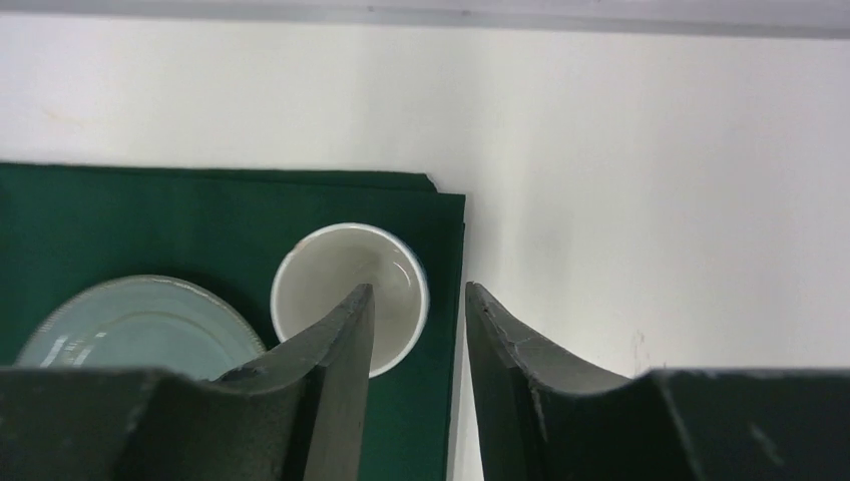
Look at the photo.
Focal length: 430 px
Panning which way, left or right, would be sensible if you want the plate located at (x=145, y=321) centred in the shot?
Left
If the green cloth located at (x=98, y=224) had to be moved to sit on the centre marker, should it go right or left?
Right
